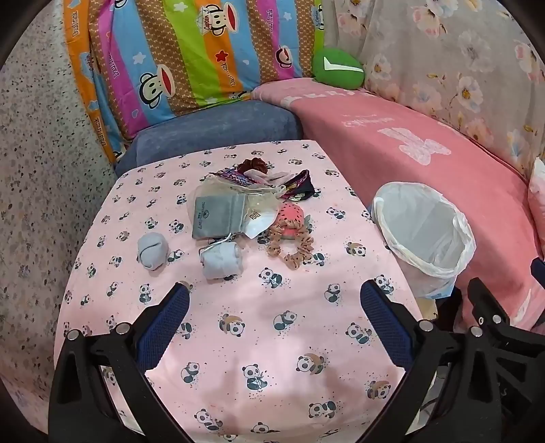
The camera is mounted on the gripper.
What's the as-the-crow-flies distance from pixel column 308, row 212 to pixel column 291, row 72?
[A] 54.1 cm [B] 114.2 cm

[B] 114.2 cm

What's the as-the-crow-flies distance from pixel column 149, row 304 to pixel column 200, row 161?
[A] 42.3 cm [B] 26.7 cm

[A] 42.3 cm

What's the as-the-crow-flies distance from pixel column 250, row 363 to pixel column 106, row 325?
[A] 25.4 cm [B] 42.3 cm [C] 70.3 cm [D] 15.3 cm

[A] 25.4 cm

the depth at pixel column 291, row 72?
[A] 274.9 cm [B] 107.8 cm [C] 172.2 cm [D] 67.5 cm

[B] 107.8 cm

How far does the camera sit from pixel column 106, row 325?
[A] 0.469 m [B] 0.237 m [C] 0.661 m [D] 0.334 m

[B] 0.237 m

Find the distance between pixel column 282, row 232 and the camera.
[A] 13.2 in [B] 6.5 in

[A] 13.2 in

